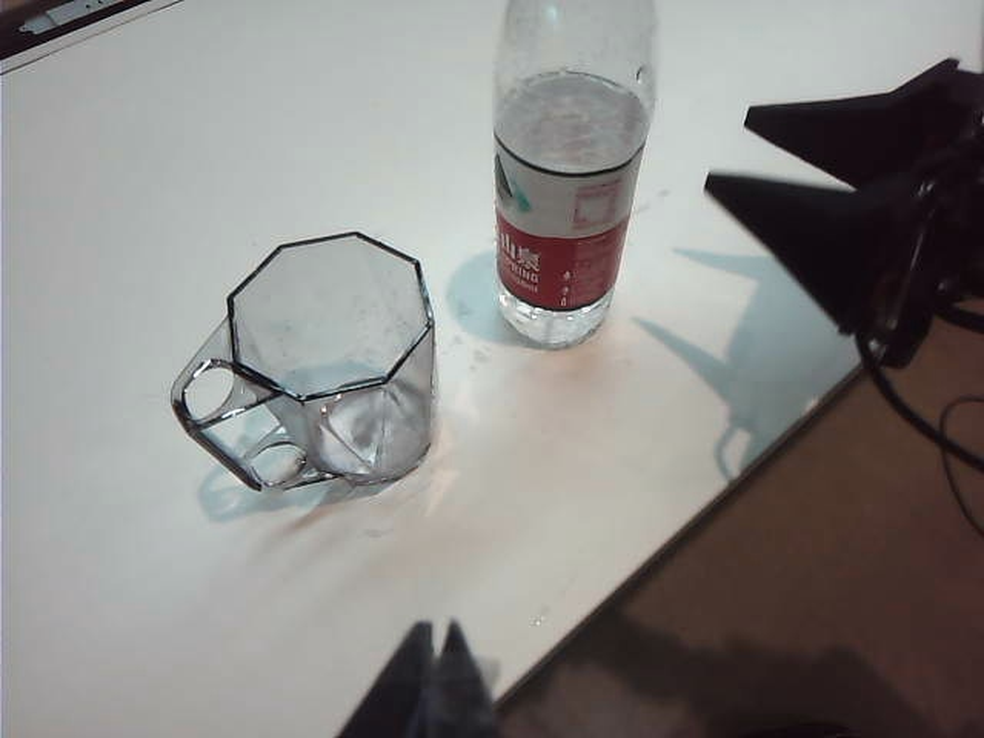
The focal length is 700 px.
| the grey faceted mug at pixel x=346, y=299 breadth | 9.6cm. |
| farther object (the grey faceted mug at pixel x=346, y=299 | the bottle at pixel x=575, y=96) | The grey faceted mug. |
